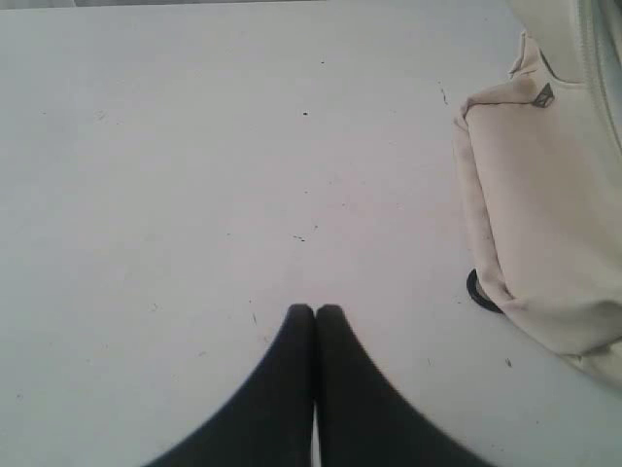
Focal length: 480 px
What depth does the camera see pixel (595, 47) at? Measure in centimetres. About 19.2 centimetres.
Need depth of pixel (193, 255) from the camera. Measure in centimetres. About 32.9 centimetres.
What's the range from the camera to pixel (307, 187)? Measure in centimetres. About 37.7 centimetres.
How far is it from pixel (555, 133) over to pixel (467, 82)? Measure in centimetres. About 15.6 centimetres.
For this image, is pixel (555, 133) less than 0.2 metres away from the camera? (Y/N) N.
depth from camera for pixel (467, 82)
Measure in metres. About 0.490 metres.
